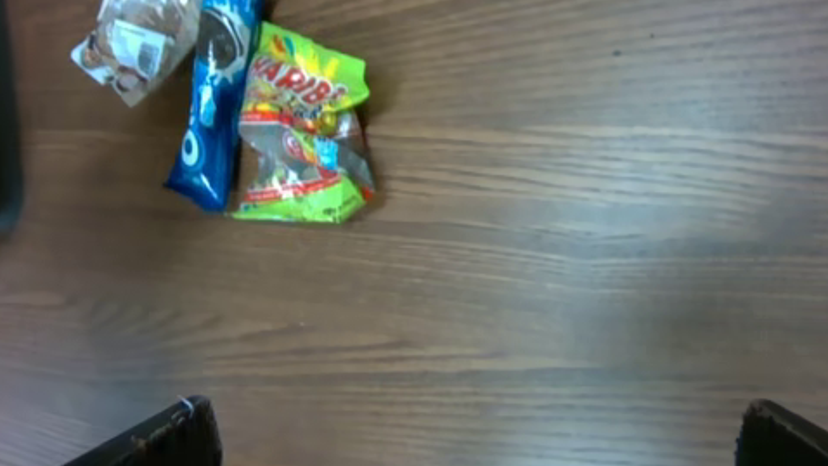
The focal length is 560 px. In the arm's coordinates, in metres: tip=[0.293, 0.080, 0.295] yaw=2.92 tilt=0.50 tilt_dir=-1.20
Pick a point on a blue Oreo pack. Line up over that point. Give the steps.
Blue Oreo pack: pixel (200, 179)
Going straight down, the gripper lands at: (606, 266)
Error right in the picture ≈ -0.320 m
Error up in the picture ≈ 0.062 m
Picture right, in the arm's axes = (cos(yaw), sin(yaw)) = (cos(2.92), sin(2.92)) = (-0.976, 0.220)
Picture up, in the arm's axes = (-sin(yaw), cos(yaw)) = (-0.220, -0.976)
Move = error right × picture right + error up × picture up = -0.320 × (-0.976, 0.220) + 0.062 × (-0.220, -0.976) = (0.299, -0.131) m
Goal = tip + move = (0.293, 0.080) + (0.299, -0.131) = (0.592, -0.051) m
Length of the move = √(0.299² + (-0.131)²) = 0.326 m
Lined up before moving (within 0.02 m)? 0.326 ≥ 0.02, so no
